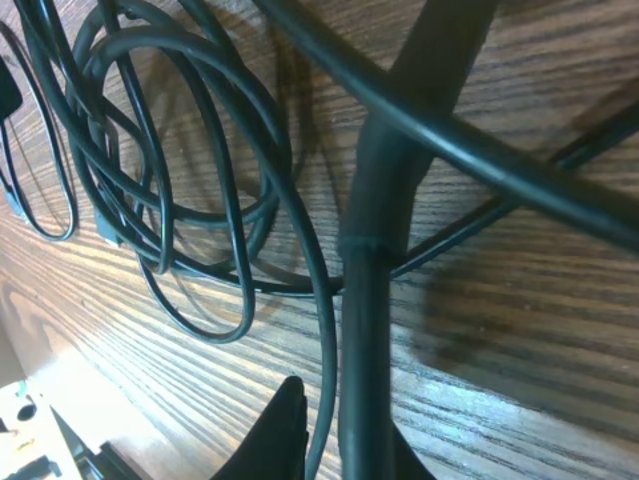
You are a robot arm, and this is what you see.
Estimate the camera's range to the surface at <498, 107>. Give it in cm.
Its depth is about 7.0 cm.
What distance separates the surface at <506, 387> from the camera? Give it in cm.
The surface at <506, 387> sits about 8.7 cm away.
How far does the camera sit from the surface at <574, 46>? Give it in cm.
It's roughly 6.0 cm from the lens.
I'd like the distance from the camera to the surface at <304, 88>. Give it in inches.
3.8 in, roughly.
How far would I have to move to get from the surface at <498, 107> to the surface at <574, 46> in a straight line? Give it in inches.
They're about 0.5 in apart.
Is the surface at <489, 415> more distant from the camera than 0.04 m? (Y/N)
Y.
